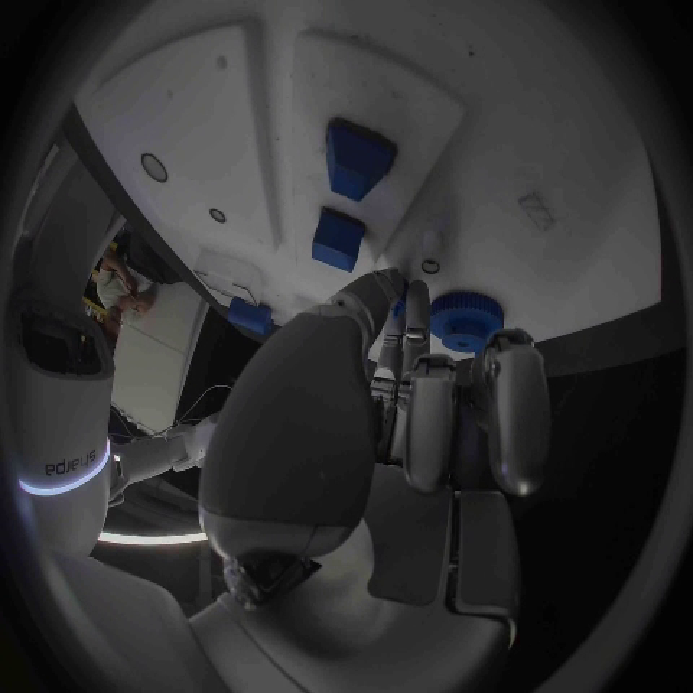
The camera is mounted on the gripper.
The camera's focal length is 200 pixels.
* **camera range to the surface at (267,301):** 9.7 in
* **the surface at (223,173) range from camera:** 2.8 in
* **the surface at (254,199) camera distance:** 3.4 in
